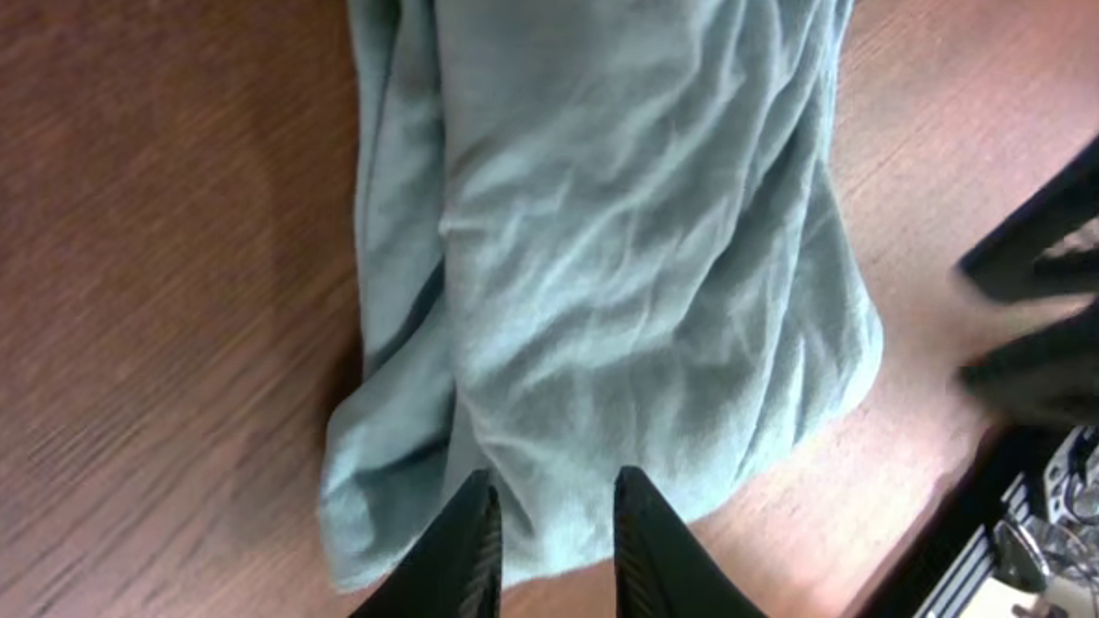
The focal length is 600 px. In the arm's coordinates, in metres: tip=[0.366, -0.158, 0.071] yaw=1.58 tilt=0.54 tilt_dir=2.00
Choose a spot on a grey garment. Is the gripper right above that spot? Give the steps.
Grey garment: pixel (641, 328)
Spot straight below the gripper: (456, 389)
Offset right in the picture ≈ 0.048 m
Offset up in the picture ≈ 0.009 m
Picture right, in the arm's axes = (cos(yaw), sin(yaw)) = (cos(1.58), sin(1.58)) = (-0.009, 1.000)
Picture up, in the arm's axes = (-sin(yaw), cos(yaw)) = (-1.000, -0.009)
Move = offset right × picture right + offset up × picture up = 0.048 × (-0.009, 1.000) + 0.009 × (-1.000, -0.009) = (-0.009, 0.048) m
New position = tip + move = (0.366, -0.158) + (-0.009, 0.048) = (0.357, -0.110) m
Length of the move = √((-0.009)² + 0.048²) = 0.049 m
Lined up (within 0.02 m)? 0.049 ≥ 0.02, so no
